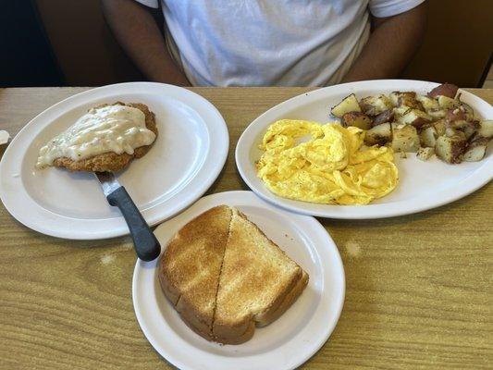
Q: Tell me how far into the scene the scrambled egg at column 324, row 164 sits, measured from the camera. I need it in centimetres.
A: around 61 centimetres
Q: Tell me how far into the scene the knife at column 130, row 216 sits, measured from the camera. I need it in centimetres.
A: around 57 centimetres
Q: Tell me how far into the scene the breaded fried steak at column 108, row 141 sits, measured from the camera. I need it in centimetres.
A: around 63 centimetres
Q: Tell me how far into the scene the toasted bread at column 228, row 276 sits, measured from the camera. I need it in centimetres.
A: around 53 centimetres
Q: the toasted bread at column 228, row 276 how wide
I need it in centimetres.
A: around 11 centimetres
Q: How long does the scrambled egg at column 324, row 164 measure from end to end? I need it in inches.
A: around 5 inches
